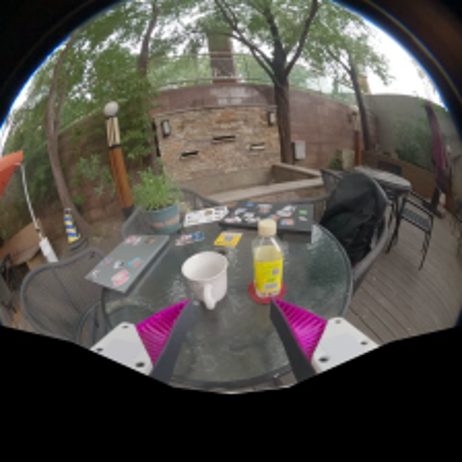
Edge to edge, the small bottle spans 0.053 meters.
Of the potted plant seen at (157, 194) and the small bottle, the one sitting further away is the potted plant.
The real-world distance between the matt cream plastic cap seen at (267, 227) and the small bottle seen at (267, 248) is approximately 0.040 meters.
